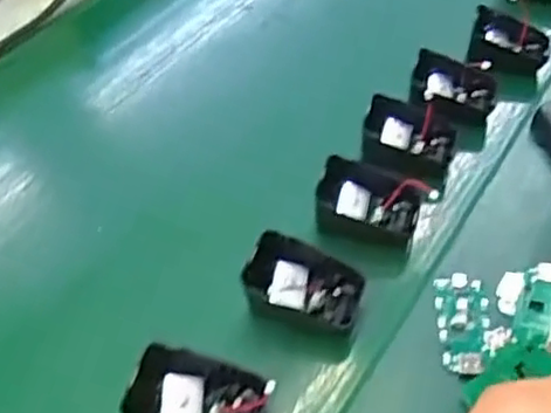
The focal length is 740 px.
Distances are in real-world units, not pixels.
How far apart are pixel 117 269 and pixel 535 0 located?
0.54m

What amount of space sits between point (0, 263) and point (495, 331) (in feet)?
1.74

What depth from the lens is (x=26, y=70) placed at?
73.9cm

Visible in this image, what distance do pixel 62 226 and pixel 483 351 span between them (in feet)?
1.83

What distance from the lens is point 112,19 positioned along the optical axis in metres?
0.76

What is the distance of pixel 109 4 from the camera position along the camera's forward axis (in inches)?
29.16

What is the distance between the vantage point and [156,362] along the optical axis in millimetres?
419

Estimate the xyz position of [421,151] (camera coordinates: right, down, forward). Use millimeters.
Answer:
(106, -40, 530)

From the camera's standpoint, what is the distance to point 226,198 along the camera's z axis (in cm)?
128.2

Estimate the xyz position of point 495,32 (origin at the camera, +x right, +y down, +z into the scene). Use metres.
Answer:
(0.181, -0.144, 0.588)

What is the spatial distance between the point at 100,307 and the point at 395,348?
50.4 centimetres

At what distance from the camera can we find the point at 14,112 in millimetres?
765

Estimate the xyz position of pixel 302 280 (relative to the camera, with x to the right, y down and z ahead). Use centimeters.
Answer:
(1.8, 4.4, 46.2)

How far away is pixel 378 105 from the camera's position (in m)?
0.53

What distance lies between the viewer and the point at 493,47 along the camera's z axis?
0.57 meters

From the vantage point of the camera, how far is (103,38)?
2.519ft
